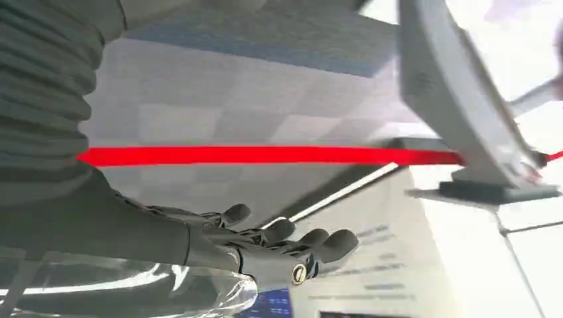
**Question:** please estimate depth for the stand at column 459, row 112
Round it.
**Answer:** 1.0 metres.

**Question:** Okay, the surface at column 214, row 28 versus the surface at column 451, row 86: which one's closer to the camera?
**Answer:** The surface at column 451, row 86.

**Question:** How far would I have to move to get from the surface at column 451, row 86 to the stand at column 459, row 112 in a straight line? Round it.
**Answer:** 0.1 metres.

